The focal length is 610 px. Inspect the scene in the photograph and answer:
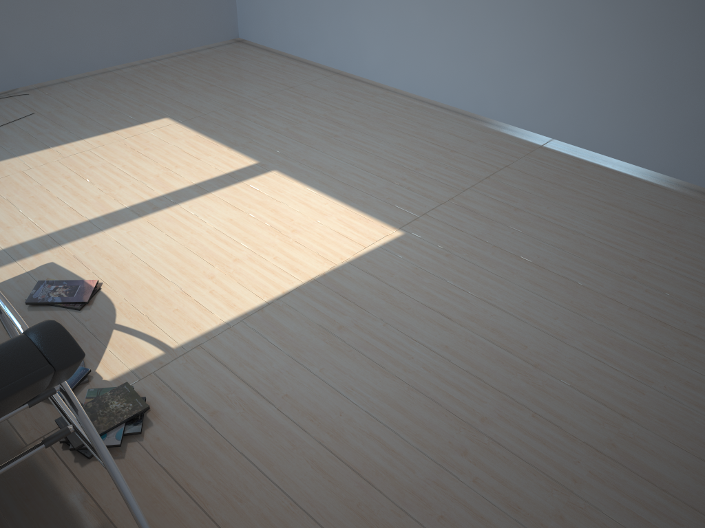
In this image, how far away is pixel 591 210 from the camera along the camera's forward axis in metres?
4.05

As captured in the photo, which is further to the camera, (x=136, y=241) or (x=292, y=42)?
(x=292, y=42)

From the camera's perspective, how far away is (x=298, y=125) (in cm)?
512

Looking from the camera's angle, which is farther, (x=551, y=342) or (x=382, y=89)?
(x=382, y=89)

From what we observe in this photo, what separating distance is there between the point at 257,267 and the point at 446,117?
2.67 meters

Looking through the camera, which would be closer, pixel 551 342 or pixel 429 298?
pixel 551 342

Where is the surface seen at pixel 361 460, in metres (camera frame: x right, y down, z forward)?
(0.03, 0.77, 2.38)

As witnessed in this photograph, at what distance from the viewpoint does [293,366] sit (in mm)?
2800

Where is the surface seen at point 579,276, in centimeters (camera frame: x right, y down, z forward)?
(127, 7, 343)

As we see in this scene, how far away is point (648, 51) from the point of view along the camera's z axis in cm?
416

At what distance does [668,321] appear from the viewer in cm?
312

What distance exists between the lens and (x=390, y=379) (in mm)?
2743

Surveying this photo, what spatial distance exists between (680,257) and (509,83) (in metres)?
2.08

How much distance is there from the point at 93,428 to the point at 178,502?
460 mm

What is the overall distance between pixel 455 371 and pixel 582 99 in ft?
9.22

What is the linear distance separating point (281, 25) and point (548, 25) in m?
3.08

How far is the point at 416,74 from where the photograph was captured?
5579 mm

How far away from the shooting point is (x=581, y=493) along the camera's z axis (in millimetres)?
2285

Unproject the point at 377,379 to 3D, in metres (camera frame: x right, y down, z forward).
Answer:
(0.11, 0.52, 2.74)

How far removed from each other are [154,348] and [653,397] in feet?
7.45

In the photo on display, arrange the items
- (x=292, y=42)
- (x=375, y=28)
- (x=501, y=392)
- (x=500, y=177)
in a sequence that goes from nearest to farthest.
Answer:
(x=501, y=392) → (x=500, y=177) → (x=375, y=28) → (x=292, y=42)

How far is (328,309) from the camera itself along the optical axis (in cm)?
314

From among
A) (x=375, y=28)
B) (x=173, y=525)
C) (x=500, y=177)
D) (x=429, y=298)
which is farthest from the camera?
(x=375, y=28)
